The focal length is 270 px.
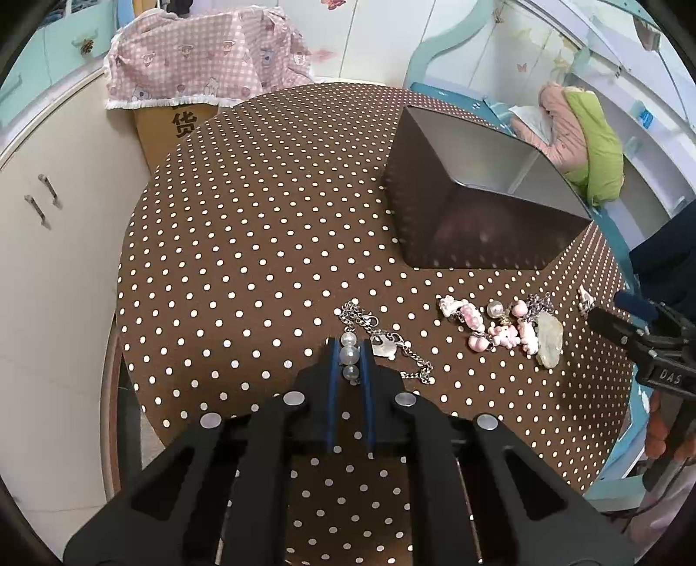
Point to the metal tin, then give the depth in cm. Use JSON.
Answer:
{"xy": [487, 205], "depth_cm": 12.0}

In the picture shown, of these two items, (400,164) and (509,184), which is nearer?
(400,164)

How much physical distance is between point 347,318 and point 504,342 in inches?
3.92

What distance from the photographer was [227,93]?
594 mm

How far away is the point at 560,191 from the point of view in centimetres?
16.4

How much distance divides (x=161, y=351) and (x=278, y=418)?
0.09 metres

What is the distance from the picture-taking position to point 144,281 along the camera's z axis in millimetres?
130

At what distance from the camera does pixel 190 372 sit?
0.11 m

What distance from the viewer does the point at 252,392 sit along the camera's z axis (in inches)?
4.47

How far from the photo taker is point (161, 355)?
11.2cm

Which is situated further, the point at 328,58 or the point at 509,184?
the point at 328,58

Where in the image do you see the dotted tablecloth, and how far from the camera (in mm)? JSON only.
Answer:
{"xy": [261, 244], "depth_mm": 158}

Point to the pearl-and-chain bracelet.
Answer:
(379, 344)

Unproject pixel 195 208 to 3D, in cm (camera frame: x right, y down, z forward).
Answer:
(-11.0, -5.2, 16.5)

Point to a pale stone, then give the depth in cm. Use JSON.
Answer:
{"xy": [549, 342], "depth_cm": 14.4}

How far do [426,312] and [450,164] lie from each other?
5.36 inches

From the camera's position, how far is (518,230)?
14.0 centimetres

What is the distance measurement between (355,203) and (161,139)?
3.258ft

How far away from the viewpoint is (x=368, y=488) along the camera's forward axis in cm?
9.7

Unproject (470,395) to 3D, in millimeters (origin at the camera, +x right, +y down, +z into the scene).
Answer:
(68, 64, 128)

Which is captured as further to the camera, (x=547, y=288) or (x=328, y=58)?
(x=328, y=58)
